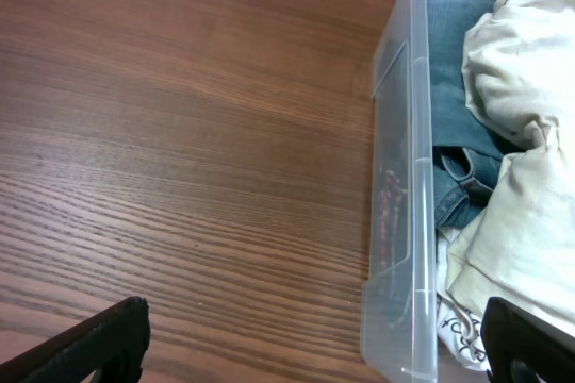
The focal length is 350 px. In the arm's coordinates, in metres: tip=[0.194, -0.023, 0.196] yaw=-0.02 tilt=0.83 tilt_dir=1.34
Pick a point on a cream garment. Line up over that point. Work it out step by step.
Cream garment: at (555, 250)
Where the gripper would land: (258, 317)
Error right in the picture ≈ 0.174 m
Error up in the picture ≈ 0.041 m
Picture right, in the arm's axes = (cos(yaw), sin(yaw)) = (cos(-0.02), sin(-0.02)) = (1.000, -0.020)
Picture up, in the arm's axes = (-sin(yaw), cos(yaw)) = (0.020, 1.000)
Move = error right × picture right + error up × picture up = 0.174 × (1.000, -0.020) + 0.041 × (0.020, 1.000) = (0.175, 0.038) m
Goal = tip + move = (0.194, -0.023) + (0.175, 0.038) = (0.369, 0.015) m
Length of the move = √(0.175² + 0.038²) = 0.179 m
Lined up already (within 0.02 m)? 0.179 ≥ 0.02, so no
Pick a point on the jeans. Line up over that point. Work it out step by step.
Jeans: at (470, 149)
Where the gripper would land: (258, 317)
Error right in the picture ≈ 0.149 m
Error up in the picture ≈ 0.127 m
Picture right, in the arm's axes = (cos(yaw), sin(yaw)) = (cos(-0.02), sin(-0.02)) = (1.000, -0.020)
Picture up, in the arm's axes = (-sin(yaw), cos(yaw)) = (0.020, 1.000)
Move = error right × picture right + error up × picture up = 0.149 × (1.000, -0.020) + 0.127 × (0.020, 1.000) = (0.152, 0.124) m
Goal = tip + move = (0.194, -0.023) + (0.152, 0.124) = (0.346, 0.101) m
Length of the move = √(0.152² + 0.124²) = 0.196 m
Lined up already (within 0.02 m)? 0.196 ≥ 0.02, so no
